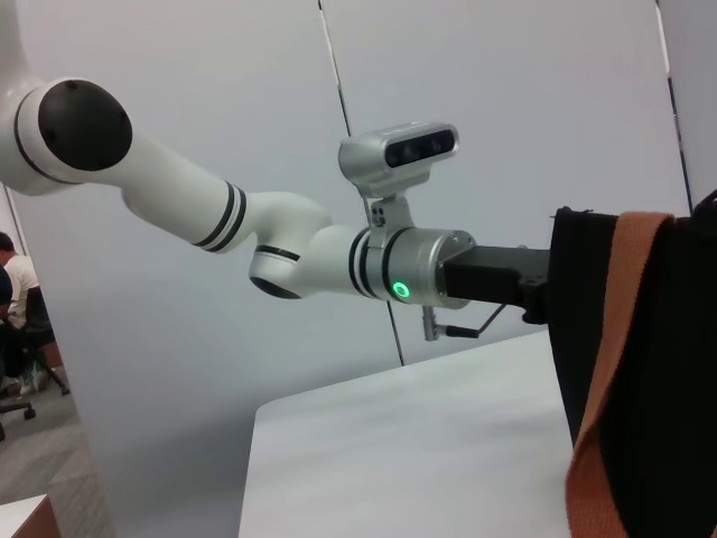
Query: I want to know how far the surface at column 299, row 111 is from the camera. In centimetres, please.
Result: 80.4cm
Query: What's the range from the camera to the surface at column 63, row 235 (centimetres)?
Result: 79.2cm
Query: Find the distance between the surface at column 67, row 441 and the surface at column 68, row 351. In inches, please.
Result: 107.0in
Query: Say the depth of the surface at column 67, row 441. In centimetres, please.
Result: 321.5cm
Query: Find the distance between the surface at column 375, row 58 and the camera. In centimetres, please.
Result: 80.6cm
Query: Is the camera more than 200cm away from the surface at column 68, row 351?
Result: No
